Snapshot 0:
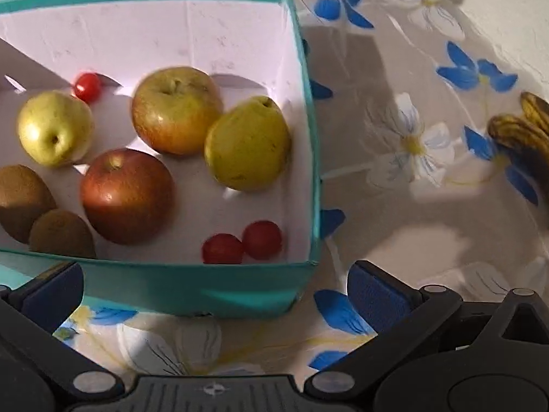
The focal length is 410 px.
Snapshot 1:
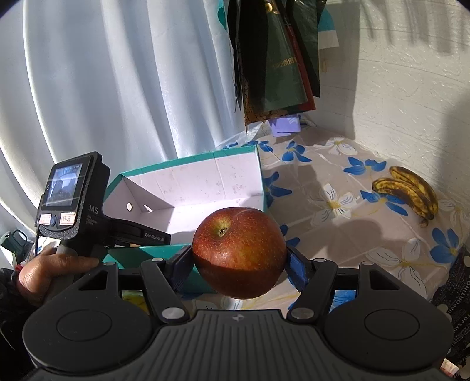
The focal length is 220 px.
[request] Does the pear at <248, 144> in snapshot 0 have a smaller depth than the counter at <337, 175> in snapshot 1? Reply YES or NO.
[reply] YES
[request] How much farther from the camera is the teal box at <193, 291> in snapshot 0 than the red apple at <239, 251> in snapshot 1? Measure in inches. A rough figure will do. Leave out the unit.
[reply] 4
